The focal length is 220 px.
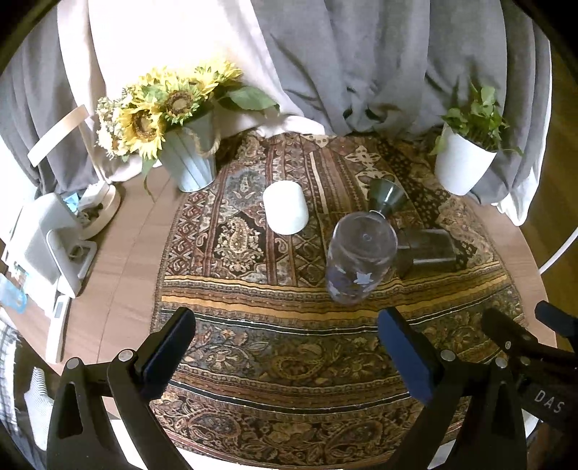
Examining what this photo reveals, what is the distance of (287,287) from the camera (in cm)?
30.9

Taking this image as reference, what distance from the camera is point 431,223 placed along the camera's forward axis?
1.197ft

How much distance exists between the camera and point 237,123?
0.46 meters

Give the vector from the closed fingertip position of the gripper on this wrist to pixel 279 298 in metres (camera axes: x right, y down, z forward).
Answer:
(-0.010, 0.039, 0.170)

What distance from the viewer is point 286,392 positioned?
225 millimetres

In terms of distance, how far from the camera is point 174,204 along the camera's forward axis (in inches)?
17.03

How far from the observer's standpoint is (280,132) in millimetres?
531

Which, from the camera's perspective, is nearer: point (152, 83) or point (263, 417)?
point (263, 417)

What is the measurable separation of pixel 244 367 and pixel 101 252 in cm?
40.6

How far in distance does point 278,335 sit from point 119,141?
37.8 cm

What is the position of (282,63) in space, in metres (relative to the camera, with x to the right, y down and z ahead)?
(-0.011, -0.421, 0.387)

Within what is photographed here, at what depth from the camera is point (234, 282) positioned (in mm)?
316

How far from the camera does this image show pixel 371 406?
0.665ft

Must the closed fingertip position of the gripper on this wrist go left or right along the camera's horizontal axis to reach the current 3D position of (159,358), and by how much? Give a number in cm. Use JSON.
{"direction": "left", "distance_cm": 5.0}

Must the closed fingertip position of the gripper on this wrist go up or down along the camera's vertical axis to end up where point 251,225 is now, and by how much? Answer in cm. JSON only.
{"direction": "up", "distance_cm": 6.8}

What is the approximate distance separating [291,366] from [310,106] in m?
0.58

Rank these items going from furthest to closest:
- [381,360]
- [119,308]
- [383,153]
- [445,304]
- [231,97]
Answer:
[383,153] > [231,97] > [119,308] > [445,304] > [381,360]

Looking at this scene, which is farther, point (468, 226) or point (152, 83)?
point (468, 226)

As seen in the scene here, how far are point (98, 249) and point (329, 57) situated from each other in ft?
2.11

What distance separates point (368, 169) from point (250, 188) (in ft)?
0.89

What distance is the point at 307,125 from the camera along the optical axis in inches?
19.72

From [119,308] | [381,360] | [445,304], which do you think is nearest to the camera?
[381,360]

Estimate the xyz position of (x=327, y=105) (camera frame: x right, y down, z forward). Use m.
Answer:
(0.090, -0.311, 0.419)

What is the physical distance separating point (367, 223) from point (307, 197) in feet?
0.73

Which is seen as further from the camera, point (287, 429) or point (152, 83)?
point (152, 83)

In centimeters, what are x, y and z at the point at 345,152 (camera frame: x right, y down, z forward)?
(14.6, -23.2, 50.8)

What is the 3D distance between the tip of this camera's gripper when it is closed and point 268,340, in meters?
0.16
